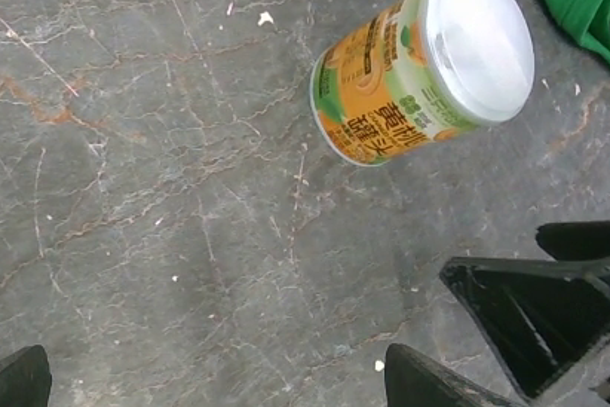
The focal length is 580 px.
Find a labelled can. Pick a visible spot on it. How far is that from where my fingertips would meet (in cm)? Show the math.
Where the fingertips would meet: pixel (213, 359), depth ≈ 14.9 cm
Labelled can: pixel (440, 69), depth ≈ 25.6 cm
Ahead = object depth − fingertip depth = 25.6 − 14.9 = 10.7 cm
Right of the fingertips ≈ 9.9 cm
Down from the fingertips ≈ -11.5 cm
Total distance = √(ahead² + right² + down²) = √(10.7² + 9.9² + (-11.5)²) = 18.6 cm
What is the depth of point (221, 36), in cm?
29.7
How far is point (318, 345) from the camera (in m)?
0.309
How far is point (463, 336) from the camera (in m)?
0.371
